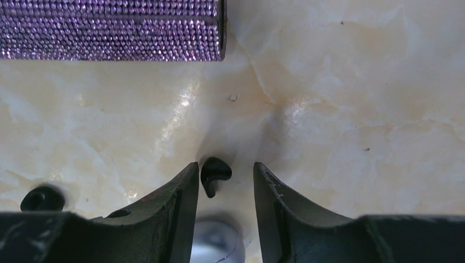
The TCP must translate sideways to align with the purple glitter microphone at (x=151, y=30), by 1 in left.
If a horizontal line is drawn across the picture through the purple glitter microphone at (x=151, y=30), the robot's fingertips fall below it.
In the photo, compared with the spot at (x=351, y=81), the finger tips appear lower.
